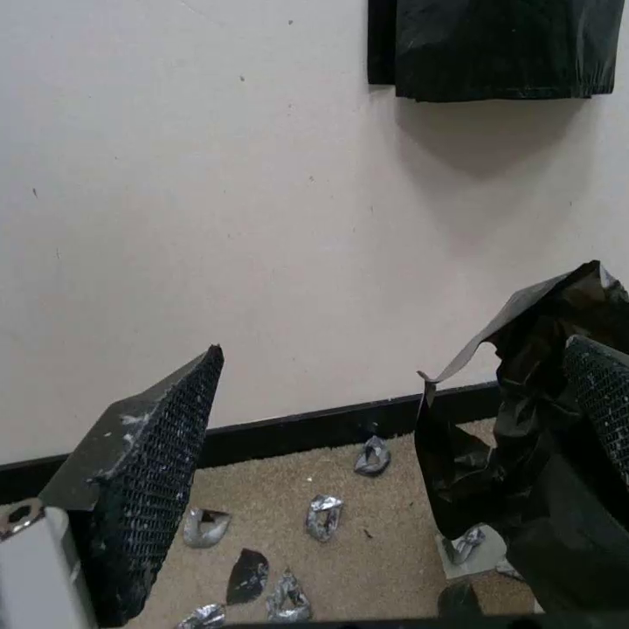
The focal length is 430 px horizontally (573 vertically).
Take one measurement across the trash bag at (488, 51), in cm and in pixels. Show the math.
Actual span ≈ 29.4 cm
Opposite edges: (368, 51), (616, 51)
Span in the image = 616 − 368 = 248 px
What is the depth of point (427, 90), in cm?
47.9
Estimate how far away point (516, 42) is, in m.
0.447
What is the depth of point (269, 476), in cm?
66.7
